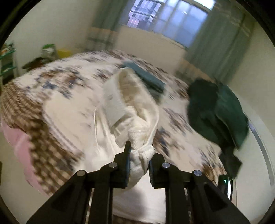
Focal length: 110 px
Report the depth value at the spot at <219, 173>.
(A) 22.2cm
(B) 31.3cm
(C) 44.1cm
C

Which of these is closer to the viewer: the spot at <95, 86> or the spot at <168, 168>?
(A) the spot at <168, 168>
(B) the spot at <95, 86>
A

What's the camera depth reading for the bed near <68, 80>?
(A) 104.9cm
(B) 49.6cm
B

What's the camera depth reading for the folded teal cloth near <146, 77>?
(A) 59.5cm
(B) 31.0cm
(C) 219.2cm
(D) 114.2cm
A

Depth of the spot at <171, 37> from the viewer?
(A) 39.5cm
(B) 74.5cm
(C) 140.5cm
C

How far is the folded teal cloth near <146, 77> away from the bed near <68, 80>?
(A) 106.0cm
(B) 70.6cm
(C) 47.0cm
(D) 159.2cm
C

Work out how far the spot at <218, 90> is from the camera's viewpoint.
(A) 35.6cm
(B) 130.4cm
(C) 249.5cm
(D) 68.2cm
D

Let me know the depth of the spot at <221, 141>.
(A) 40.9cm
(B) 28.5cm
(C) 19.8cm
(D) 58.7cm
D

